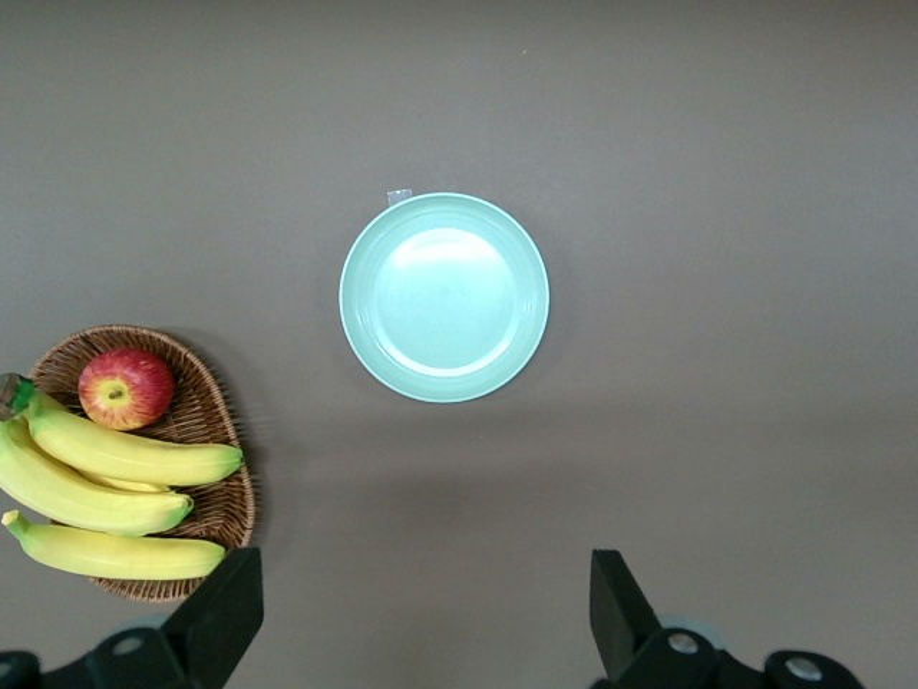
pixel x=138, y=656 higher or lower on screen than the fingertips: lower
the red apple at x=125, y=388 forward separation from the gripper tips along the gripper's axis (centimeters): 33
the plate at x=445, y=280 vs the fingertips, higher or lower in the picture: higher
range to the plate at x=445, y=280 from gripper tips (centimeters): 40
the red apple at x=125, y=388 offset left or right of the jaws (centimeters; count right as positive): -30
